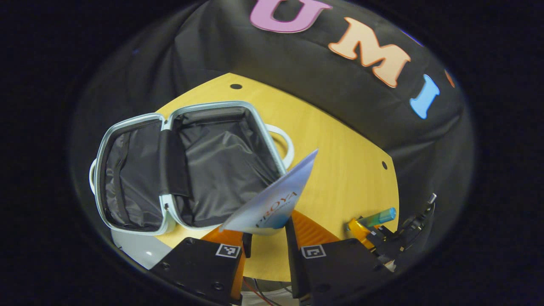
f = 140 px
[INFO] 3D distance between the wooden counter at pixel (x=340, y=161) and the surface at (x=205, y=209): 0.431 meters.
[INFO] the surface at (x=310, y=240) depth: 0.076 meters.
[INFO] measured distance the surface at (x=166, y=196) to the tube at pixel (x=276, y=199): 0.182 meters.
